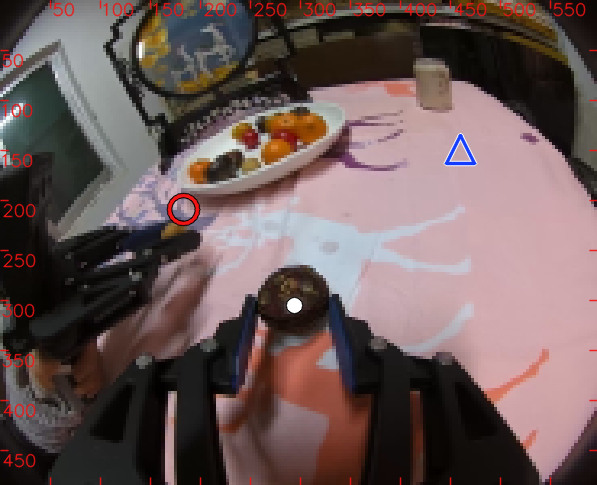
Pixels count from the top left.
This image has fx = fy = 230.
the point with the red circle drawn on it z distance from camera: 0.289 m
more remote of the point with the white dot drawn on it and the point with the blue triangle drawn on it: The point with the blue triangle drawn on it
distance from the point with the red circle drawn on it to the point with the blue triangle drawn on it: 0.361 m
